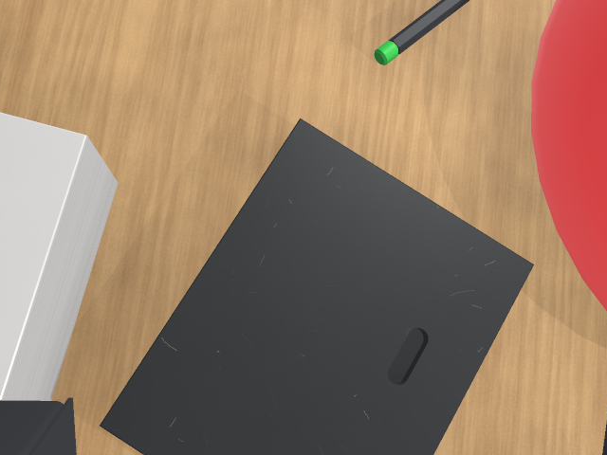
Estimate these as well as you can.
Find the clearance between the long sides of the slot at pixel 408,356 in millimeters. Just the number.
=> 8
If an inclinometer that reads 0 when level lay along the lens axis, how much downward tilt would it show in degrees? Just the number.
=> 77
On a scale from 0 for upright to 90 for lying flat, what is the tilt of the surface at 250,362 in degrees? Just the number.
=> 90
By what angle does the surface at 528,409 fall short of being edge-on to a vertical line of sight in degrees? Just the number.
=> 90
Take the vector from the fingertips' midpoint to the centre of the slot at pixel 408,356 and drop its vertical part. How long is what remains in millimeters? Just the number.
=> 54
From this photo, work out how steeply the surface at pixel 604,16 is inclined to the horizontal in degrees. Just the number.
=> 25
